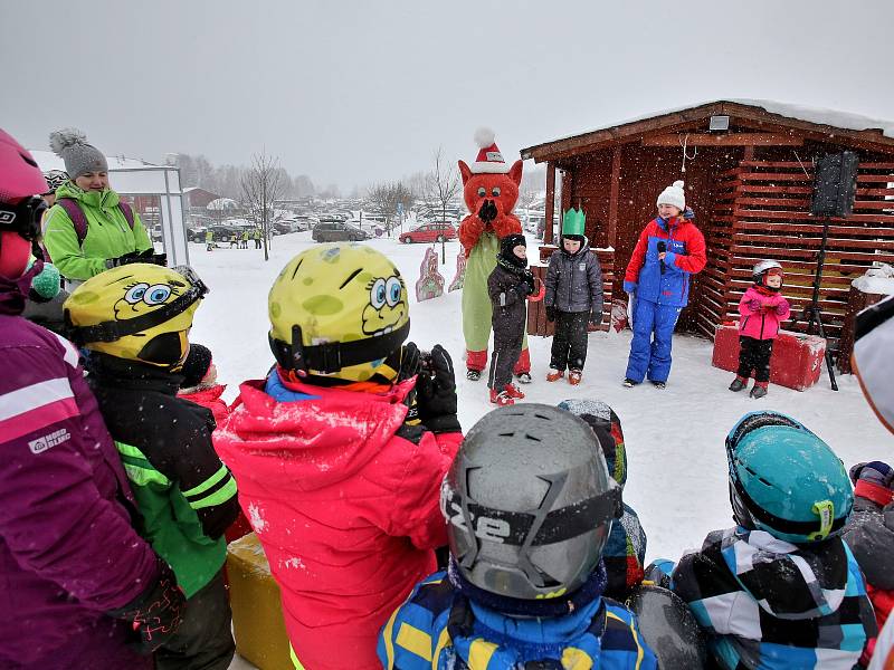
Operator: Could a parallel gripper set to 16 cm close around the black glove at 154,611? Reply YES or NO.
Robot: YES
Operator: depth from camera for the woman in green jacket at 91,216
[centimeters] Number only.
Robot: 272.4
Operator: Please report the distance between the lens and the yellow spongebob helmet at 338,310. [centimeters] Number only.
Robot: 114.7
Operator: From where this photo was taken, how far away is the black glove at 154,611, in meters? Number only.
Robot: 1.277
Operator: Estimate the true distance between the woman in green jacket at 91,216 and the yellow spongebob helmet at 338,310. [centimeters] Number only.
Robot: 212.2
